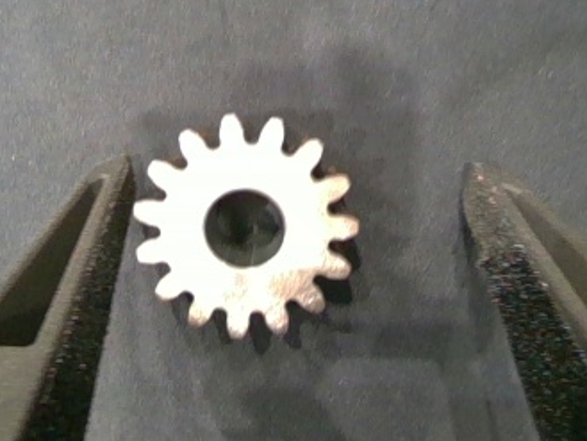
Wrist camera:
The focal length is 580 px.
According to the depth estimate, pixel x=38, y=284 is 88 millimetres from the camera.
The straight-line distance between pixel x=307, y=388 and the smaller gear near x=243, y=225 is 45 millimetres.
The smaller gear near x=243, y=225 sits 126 millimetres from the camera.
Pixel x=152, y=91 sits 130 millimetres from the camera.
